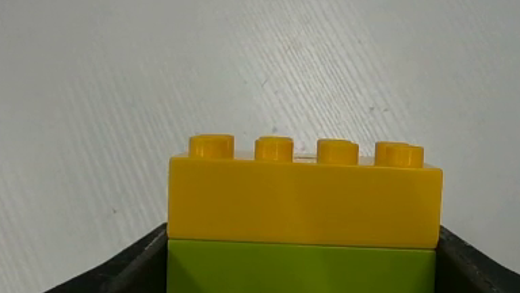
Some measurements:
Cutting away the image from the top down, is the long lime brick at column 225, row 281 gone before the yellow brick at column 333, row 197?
no
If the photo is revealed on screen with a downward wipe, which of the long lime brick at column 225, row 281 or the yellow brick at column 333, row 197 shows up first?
the yellow brick
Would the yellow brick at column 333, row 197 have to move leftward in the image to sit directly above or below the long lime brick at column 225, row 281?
yes
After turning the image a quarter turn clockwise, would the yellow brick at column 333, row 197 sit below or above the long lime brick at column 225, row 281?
below
